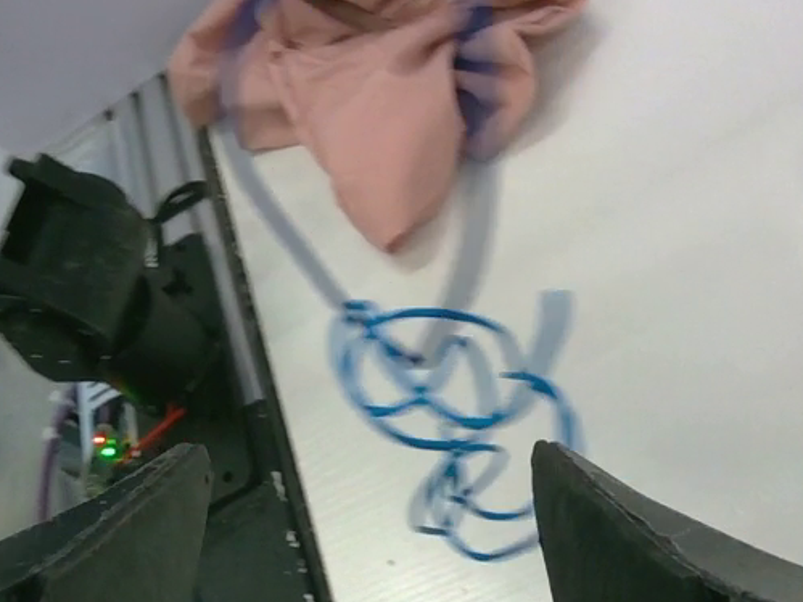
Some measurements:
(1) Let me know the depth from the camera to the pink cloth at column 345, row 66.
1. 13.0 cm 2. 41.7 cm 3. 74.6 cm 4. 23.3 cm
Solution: 2
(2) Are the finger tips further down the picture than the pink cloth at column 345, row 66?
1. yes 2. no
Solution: 1
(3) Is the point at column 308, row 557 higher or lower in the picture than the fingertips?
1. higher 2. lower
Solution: 2
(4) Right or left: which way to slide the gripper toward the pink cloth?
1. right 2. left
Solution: 2
